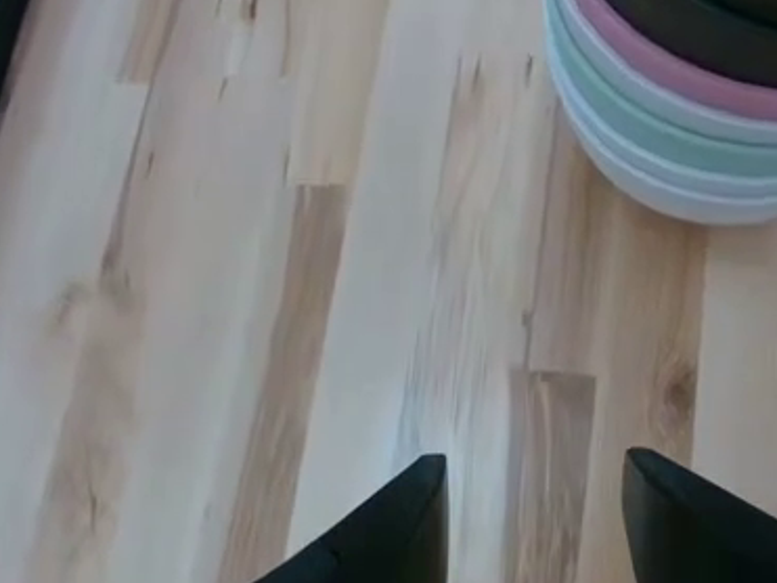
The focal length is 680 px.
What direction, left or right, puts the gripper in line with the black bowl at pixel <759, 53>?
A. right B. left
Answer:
A.
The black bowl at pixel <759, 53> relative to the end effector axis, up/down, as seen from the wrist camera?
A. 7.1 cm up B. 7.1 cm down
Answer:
A.
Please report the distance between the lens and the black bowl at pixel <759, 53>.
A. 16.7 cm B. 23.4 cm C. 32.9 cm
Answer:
A.
